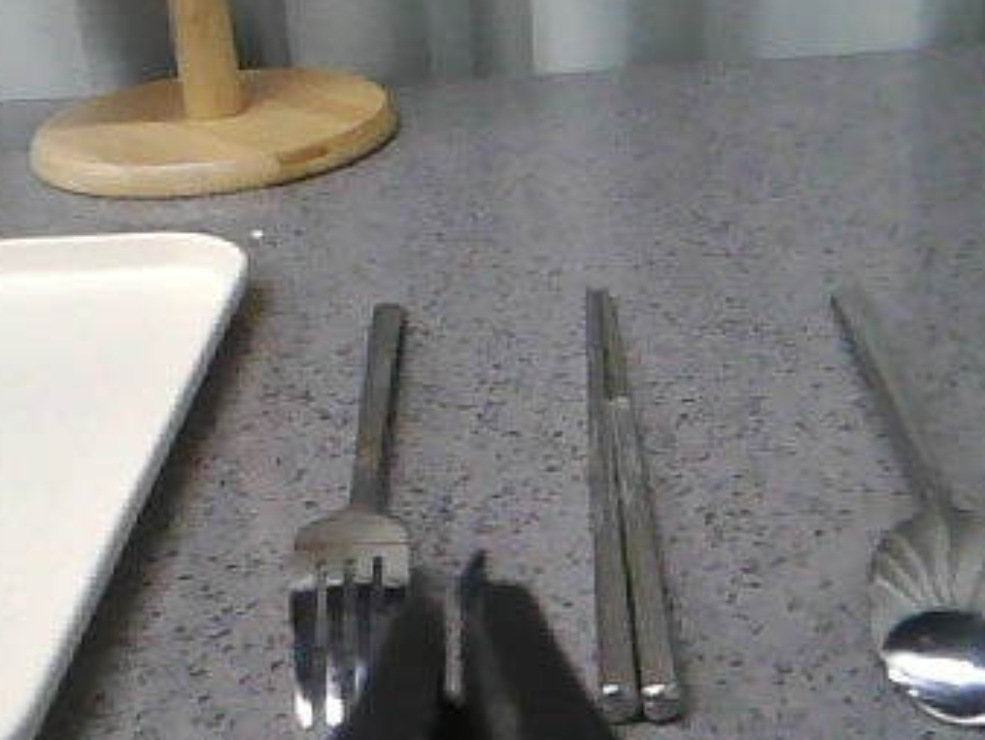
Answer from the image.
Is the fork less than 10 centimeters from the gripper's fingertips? No.
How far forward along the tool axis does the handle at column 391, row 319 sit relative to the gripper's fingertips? Approximately 28.7 centimeters.
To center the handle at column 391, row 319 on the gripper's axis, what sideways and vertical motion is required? Left by 1.8 centimeters; down by 7.7 centimeters.
